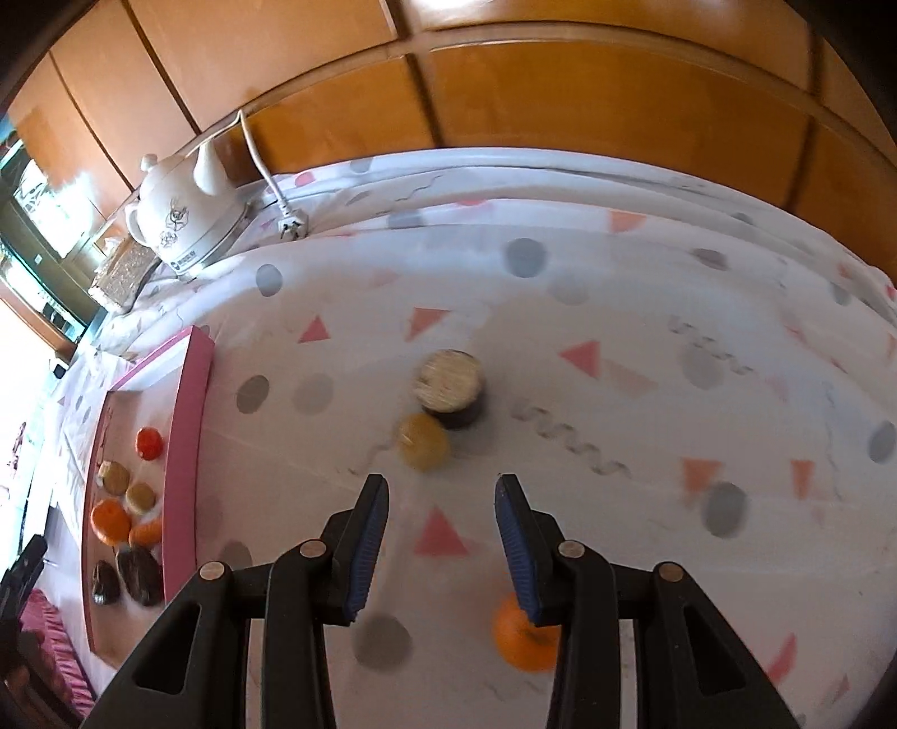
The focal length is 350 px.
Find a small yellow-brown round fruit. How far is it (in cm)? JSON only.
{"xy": [425, 449], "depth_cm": 16.3}
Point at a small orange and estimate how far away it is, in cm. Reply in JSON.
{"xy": [527, 646], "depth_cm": 10.1}
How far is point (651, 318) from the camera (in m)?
0.188
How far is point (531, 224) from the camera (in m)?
0.220
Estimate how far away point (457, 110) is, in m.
0.261
